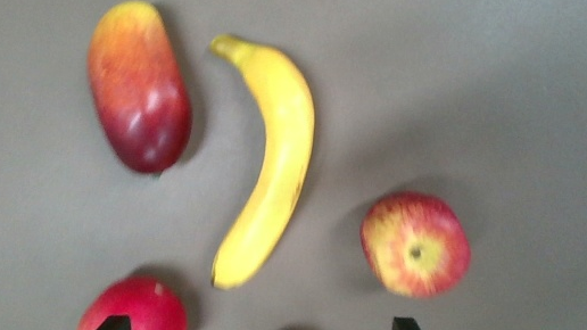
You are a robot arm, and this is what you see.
Teleop here, how wide is the apple located at 415,245 so I can set the jaws? 2.6 inches
